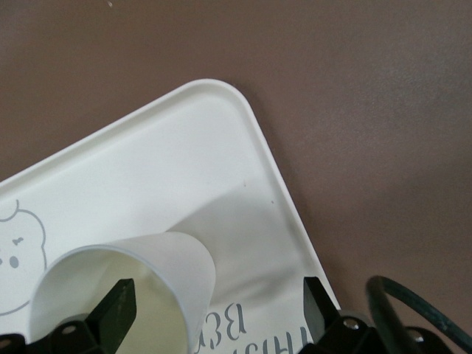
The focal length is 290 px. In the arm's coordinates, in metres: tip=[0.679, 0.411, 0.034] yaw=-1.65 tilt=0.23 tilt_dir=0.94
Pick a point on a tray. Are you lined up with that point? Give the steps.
Tray: at (170, 162)
Where the gripper would land: (219, 282)
Error right in the image ≈ -0.042 m
Error up in the image ≈ 0.071 m
Image right, in the arm's axes = (cos(yaw), sin(yaw)) = (cos(-1.65), sin(-1.65)) = (-0.079, -0.997)
Image up, in the arm's axes = (-sin(yaw), cos(yaw)) = (0.997, -0.079)
Move = error right * image right + error up * image up = -0.042 * (-0.079, -0.997) + 0.071 * (0.997, -0.079) = (0.074, 0.036) m
Goal = tip + move = (0.679, 0.411) + (0.074, 0.036) = (0.753, 0.447) m
Distance to move = sqrt(0.074^2 + 0.036^2) = 0.082 m
Lined up (within 0.02 m)? 0.082 >= 0.02, so no
